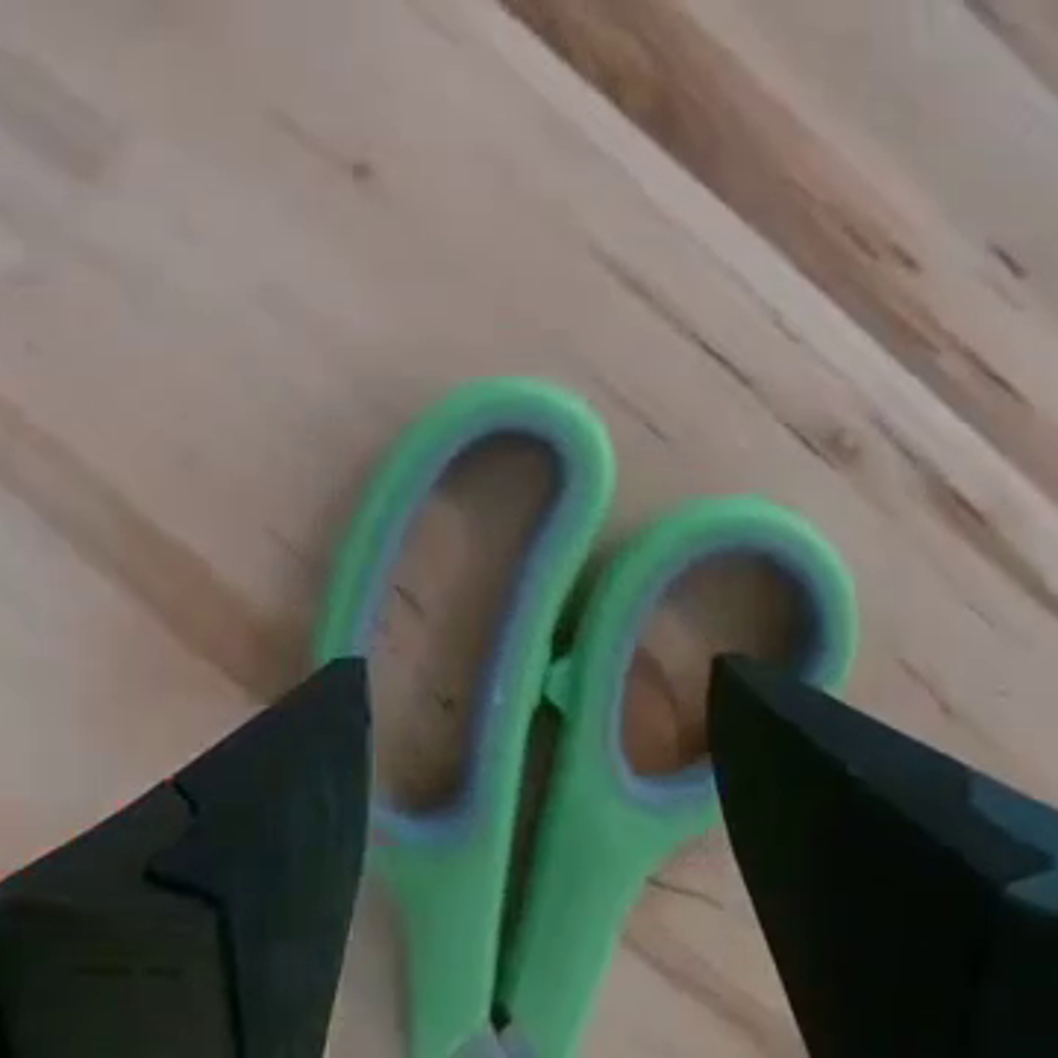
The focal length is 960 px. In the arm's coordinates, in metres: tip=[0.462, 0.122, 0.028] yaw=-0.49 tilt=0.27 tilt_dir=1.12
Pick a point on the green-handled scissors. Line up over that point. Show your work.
Green-handled scissors: at (521, 721)
Going straight down, the gripper lands at: (540, 651)
Gap right in the image ≈ -0.002 m
Gap up in the image ≈ -0.010 m
Image right, in the arm's axes = (cos(yaw), sin(yaw)) = (cos(-0.49), sin(-0.49)) = (0.882, -0.471)
Image up, in the arm's axes = (-sin(yaw), cos(yaw)) = (0.471, 0.882)
Move = gap right × image right + gap up × image up = -0.002 × (0.882, -0.471) + (-0.010) × (0.471, 0.882) = (-0.006, -0.008) m
Goal = tip + move = (0.462, 0.122) + (-0.006, -0.008) = (0.456, 0.114) m
Distance to move = √((-0.006)² + (-0.008)²) = 0.010 m
Lined up already (within 0.02 m)? 0.010 < 0.02, so yes
